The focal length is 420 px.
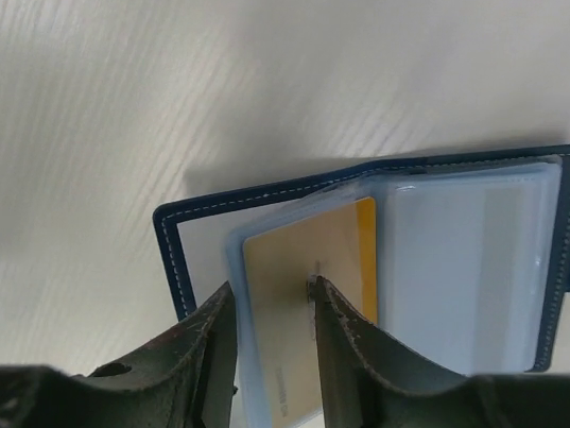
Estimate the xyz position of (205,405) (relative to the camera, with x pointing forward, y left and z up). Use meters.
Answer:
(0.085, 0.017, -0.040)

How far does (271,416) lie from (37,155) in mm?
143

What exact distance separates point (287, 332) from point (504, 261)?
92mm

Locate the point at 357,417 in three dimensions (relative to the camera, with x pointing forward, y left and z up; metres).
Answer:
(0.075, -0.013, -0.038)

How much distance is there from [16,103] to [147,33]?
0.176ft

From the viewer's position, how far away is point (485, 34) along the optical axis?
14.3 cm

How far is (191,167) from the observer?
0.157 meters

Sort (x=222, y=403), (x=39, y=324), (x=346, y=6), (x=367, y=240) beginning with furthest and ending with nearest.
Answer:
(x=39, y=324), (x=367, y=240), (x=346, y=6), (x=222, y=403)

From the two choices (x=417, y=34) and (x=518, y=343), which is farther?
(x=518, y=343)

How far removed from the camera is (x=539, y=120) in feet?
0.505

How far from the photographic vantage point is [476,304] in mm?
171

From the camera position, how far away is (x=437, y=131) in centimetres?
15.5

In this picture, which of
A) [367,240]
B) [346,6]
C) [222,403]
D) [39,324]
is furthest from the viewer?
[39,324]

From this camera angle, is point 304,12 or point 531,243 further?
point 531,243

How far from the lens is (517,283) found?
167mm

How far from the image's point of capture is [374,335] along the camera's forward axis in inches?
3.65

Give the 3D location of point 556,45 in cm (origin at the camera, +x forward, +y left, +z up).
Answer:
(14.5, -9.5, 5.9)

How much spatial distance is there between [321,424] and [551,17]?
0.198m

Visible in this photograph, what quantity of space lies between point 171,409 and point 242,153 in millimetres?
109

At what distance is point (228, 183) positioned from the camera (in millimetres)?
160

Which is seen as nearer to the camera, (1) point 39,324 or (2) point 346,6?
(2) point 346,6

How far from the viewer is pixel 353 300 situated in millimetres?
166

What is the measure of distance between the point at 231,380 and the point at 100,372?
0.215 ft
